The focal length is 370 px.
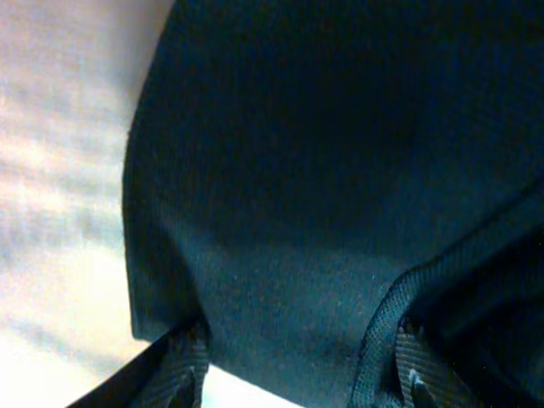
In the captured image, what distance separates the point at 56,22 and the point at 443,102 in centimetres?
6.9

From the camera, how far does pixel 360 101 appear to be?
0.07 metres

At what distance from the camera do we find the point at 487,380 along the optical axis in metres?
0.06

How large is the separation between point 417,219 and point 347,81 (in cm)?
3.3

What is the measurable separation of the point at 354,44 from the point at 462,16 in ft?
0.06

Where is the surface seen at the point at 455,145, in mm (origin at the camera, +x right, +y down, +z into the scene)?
(36, -11, 69)

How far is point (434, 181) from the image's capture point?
0.07m

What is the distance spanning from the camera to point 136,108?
2.83 inches

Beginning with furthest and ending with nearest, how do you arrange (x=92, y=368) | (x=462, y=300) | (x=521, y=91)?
(x=92, y=368) > (x=462, y=300) > (x=521, y=91)

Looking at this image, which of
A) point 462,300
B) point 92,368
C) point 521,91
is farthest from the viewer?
point 92,368

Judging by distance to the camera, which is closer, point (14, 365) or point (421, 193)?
point (421, 193)

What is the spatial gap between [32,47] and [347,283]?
0.255 ft

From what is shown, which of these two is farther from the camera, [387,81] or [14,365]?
[14,365]

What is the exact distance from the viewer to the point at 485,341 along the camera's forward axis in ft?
0.28

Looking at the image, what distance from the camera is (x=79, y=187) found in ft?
0.27

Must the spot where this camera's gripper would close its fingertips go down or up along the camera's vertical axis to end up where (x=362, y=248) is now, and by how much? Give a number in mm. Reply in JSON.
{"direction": "up", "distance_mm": 24}

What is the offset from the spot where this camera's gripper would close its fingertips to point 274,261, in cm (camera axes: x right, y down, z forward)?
(-0.6, -2.1, -0.9)

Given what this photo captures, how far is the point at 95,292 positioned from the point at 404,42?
0.299ft

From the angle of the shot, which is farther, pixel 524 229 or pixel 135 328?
pixel 135 328

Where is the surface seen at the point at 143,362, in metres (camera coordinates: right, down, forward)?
(-0.024, 0.029, 0.070)

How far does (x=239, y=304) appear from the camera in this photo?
0.09 metres

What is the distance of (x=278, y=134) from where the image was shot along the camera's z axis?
0.07m

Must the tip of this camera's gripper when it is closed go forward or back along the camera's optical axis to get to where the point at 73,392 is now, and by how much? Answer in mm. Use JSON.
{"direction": "forward", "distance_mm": 26}

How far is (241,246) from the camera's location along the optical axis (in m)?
0.09

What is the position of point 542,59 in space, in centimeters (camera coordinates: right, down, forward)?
(4.7, -2.5, 5.9)

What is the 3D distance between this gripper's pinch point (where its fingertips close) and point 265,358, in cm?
1.3
